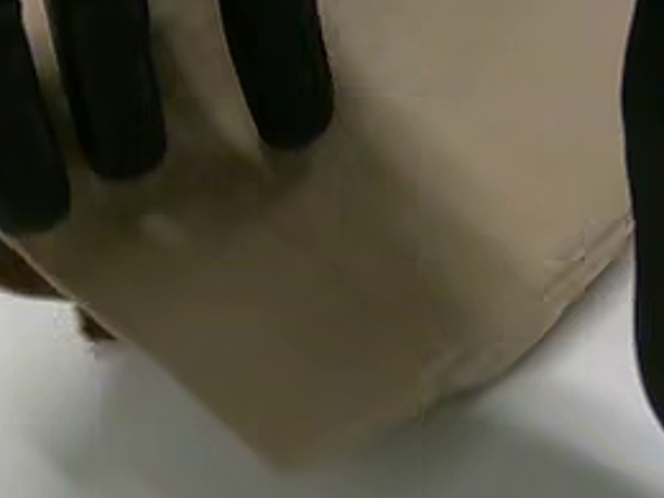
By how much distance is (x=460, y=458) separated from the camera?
18.0 centimetres

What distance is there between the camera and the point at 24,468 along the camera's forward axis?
0.23 m

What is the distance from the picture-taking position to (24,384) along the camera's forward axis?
256mm

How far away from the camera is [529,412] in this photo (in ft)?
0.59
